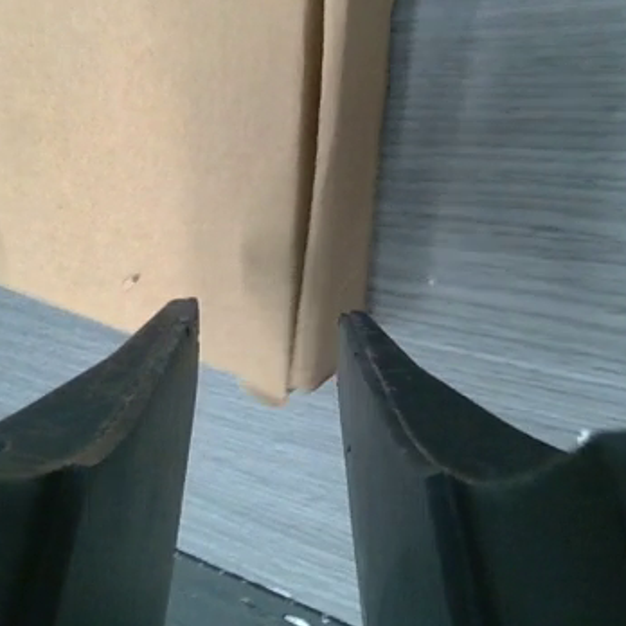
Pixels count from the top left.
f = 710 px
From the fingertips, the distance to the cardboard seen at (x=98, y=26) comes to 8 centimeters.
